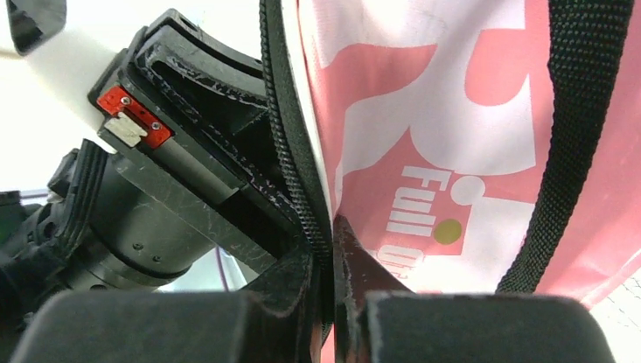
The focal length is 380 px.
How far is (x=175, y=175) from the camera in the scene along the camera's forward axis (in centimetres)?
12.0

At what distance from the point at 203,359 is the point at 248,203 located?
111 millimetres

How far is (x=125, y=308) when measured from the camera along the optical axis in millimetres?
33

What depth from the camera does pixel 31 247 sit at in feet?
0.481

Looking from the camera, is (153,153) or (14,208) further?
(14,208)

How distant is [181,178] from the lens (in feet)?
0.398

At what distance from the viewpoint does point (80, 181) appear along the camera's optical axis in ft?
0.465

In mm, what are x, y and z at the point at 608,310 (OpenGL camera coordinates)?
(146, -65, -188)

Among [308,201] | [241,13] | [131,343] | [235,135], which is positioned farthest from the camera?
[241,13]

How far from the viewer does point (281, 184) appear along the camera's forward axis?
0.139m

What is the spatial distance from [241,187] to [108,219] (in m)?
0.056

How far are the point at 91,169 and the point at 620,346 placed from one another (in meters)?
0.256

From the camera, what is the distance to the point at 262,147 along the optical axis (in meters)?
0.134

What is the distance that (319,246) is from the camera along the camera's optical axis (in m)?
0.103

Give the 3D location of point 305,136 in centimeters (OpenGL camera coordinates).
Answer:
(-0.4, 1.3, -10.4)

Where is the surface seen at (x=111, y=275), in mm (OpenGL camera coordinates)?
(-80, -36, -146)

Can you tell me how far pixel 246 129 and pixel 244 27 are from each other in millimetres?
383

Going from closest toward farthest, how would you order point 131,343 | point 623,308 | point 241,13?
point 131,343, point 623,308, point 241,13

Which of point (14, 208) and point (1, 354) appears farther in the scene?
point (14, 208)

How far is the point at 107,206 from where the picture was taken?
0.142m

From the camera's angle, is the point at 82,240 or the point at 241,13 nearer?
the point at 82,240

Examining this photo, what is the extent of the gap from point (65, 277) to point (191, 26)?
10.7cm

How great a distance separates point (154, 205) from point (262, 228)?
0.039 metres
